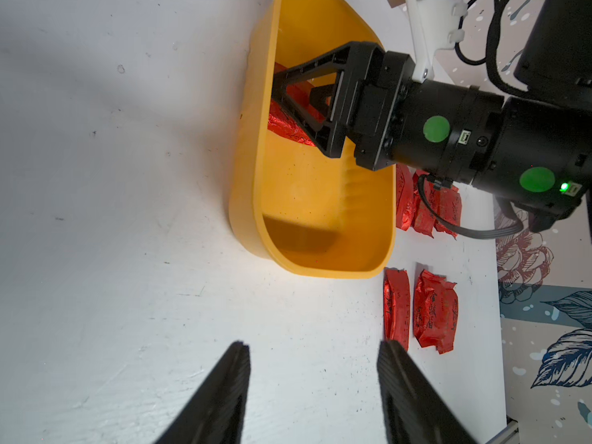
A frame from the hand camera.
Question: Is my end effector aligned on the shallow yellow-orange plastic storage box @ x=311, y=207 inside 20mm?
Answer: no

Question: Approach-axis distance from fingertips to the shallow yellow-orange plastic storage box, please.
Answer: 181mm or so.

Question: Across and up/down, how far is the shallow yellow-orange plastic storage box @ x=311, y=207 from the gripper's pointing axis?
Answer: The gripper should go 5mm left and 45mm down.

